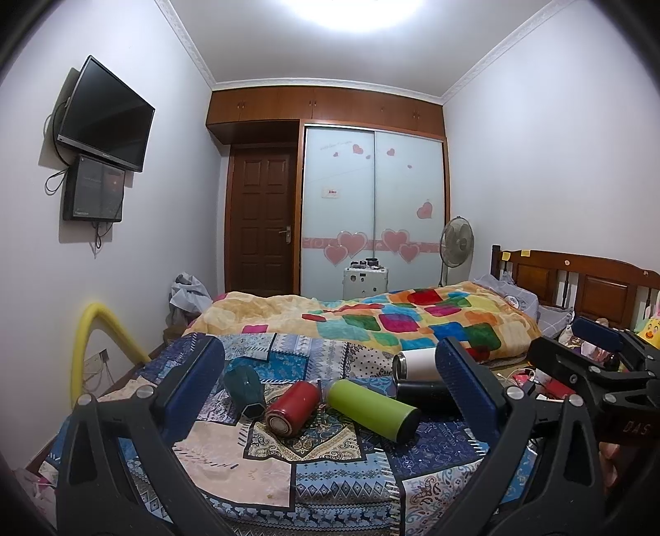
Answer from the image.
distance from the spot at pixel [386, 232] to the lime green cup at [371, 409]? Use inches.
85in
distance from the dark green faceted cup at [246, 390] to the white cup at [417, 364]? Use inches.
13in
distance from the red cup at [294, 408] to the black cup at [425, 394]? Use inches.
9in
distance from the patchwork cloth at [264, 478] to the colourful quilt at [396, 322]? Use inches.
33in
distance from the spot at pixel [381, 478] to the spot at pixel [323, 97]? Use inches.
108in
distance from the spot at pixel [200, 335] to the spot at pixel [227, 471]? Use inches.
25in
